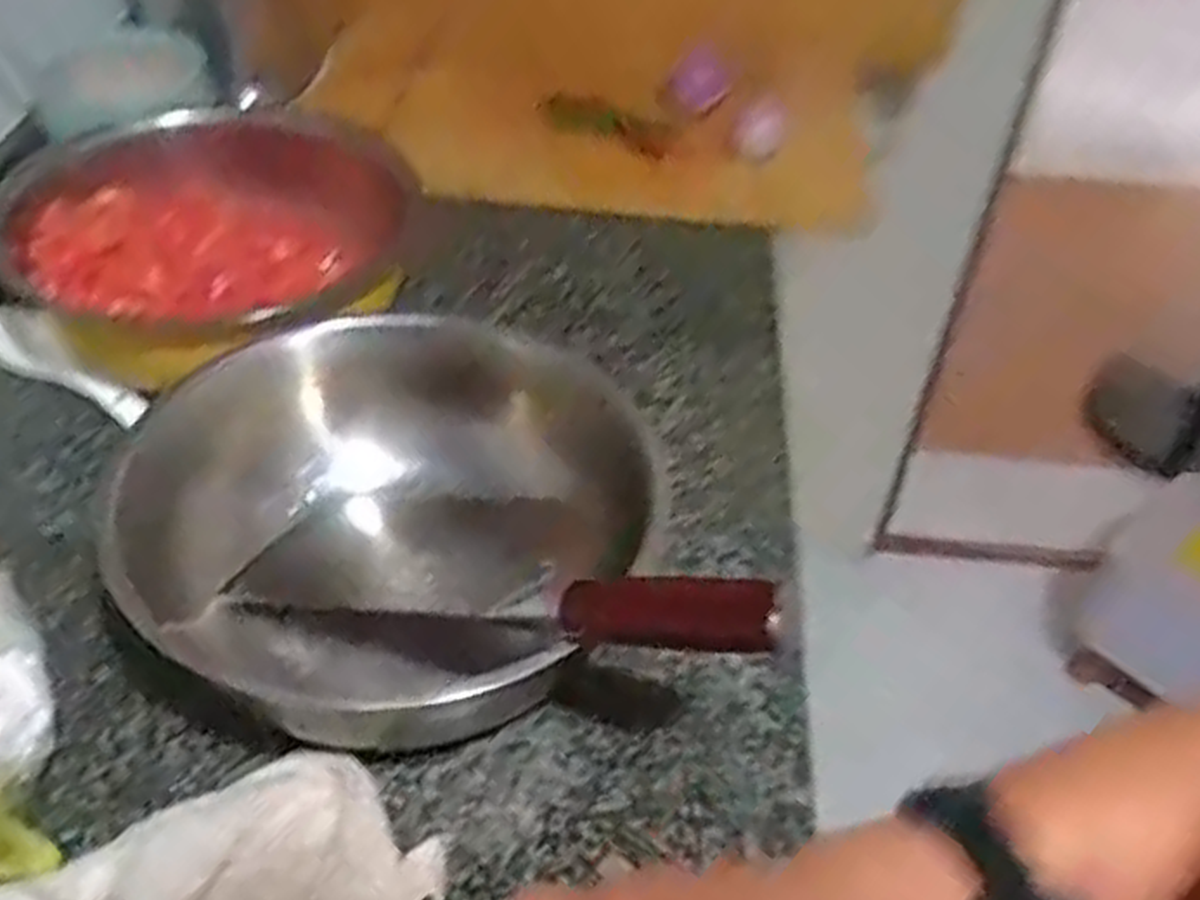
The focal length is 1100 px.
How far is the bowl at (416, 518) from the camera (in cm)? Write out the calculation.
Edges: (101, 507), (667, 507)
Actual size ≈ 28.5 cm
Apparent size = 667 − 101 = 566 px
Depth = focal length × actual size ÷ apparent size = 1100 × 28.5 ÷ 566 = 55.4 cm
